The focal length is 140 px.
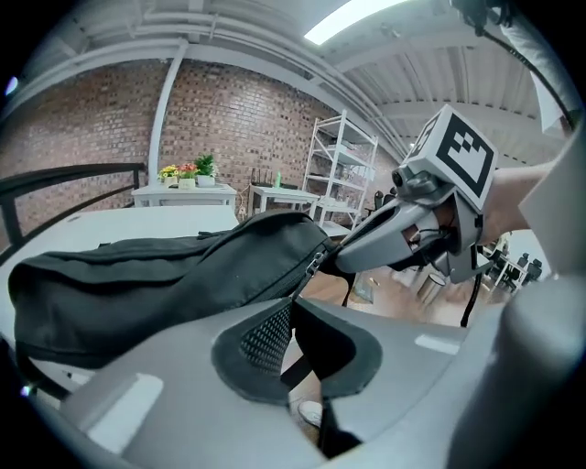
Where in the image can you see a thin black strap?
(303, 281)

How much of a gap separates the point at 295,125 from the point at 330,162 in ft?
3.034

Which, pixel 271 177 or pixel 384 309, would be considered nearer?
pixel 384 309

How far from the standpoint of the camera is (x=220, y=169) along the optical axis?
61.82 inches

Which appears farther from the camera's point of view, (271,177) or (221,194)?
(271,177)

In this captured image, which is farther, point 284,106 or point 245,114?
point 284,106

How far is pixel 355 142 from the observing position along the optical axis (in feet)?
6.905

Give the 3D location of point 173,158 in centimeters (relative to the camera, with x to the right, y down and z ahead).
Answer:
(-140.9, -86.8, 121.0)

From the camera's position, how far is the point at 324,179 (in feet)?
6.210

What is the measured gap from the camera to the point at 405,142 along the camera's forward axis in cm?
299.8

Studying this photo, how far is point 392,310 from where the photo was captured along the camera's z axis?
101.6 centimetres

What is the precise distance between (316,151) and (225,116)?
142.2 cm

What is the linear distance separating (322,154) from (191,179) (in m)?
1.978

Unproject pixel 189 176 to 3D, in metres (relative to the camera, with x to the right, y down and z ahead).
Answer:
(-0.745, -0.396, 0.815)

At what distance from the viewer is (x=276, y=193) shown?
149.3 cm

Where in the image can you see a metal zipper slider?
(316, 264)

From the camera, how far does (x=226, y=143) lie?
4.831 ft

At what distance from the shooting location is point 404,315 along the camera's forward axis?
95.8cm

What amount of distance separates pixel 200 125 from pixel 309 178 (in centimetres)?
174.1
